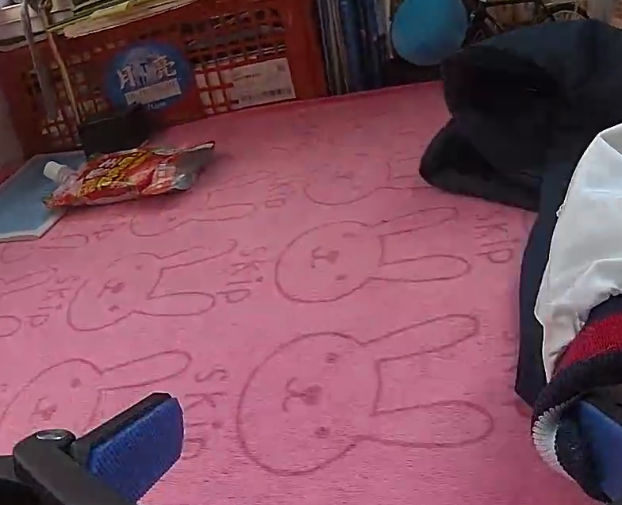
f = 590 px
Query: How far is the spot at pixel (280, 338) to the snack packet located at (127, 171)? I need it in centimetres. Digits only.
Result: 25.2
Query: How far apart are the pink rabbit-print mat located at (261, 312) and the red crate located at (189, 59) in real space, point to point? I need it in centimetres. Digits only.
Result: 36.3
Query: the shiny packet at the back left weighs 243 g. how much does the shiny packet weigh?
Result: 243 g
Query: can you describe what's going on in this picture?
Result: a soft surface with line-drawn rabbits and the word skip fills most of the view, with a shiny packet and a plastic crate towards the back left. dark and white clothing is piled on the right. blue-padded gripper fingers poke in at the bottom corners.
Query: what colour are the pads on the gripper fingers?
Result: they're blue.
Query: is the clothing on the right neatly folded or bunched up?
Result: bunched up
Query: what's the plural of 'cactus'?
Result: cacti or cactuses
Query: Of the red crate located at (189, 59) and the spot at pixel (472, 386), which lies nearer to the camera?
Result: spot at pixel (472, 386)
